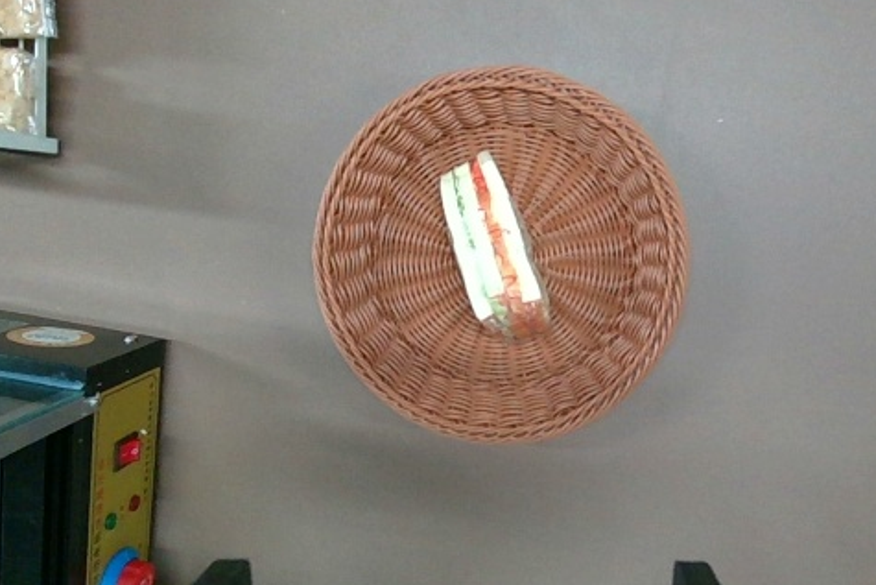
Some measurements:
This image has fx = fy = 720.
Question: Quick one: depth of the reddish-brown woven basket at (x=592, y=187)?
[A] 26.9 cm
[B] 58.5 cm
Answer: [B]

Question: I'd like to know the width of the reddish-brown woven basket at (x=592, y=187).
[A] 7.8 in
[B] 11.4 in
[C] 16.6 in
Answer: [B]

